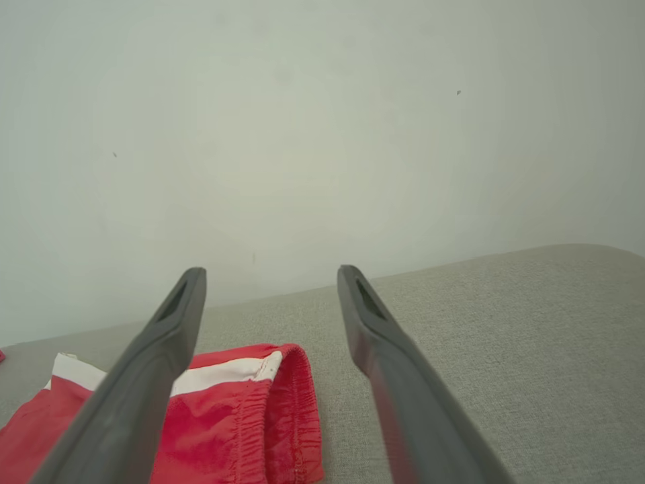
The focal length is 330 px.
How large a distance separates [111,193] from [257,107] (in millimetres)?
316

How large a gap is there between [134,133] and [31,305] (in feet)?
1.551

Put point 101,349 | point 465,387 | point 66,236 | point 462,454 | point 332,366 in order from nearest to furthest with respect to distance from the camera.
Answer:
1. point 462,454
2. point 465,387
3. point 332,366
4. point 101,349
5. point 66,236

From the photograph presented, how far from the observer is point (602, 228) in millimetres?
623

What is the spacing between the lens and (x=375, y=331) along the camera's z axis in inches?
3.29

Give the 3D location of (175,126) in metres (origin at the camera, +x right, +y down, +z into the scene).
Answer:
(-0.251, -0.198, 0.548)

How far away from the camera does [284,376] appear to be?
0.710ft

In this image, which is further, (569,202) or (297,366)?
(569,202)

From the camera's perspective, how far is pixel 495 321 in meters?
0.324

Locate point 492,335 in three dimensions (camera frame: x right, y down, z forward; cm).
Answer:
(15.2, 8.4, 30.6)

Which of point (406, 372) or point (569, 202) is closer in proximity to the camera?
point (406, 372)

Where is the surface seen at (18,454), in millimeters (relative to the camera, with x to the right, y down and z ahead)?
(-251, 176, 223)

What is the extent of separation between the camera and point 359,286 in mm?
103

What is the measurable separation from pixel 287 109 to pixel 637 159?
1.905 feet

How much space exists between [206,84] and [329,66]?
19.8cm

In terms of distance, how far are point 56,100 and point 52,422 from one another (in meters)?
0.545

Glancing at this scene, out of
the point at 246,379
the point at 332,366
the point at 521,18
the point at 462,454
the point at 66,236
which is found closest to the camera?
the point at 462,454

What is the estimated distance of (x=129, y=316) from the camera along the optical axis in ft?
2.154

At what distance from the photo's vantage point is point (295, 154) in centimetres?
56.9

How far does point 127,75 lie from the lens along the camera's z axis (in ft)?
1.711

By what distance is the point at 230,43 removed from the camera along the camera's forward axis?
516 millimetres

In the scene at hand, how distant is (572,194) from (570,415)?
1.636 ft

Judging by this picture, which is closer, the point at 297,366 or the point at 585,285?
the point at 297,366
